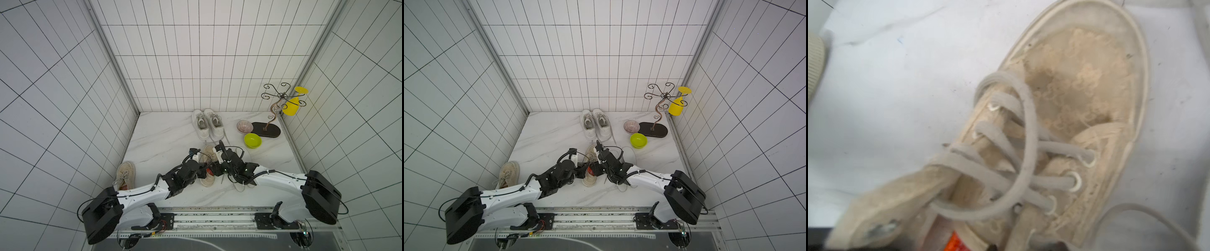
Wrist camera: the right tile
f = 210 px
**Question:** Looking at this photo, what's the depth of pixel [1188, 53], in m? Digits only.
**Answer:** 0.158

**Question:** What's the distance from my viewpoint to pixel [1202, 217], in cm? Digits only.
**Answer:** 11.6

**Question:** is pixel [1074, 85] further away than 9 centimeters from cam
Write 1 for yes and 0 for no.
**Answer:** 1

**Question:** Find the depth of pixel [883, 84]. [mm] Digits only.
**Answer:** 319

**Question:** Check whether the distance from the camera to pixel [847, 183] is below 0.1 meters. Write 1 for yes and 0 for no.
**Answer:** 0

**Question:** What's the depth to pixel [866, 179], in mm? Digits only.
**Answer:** 272

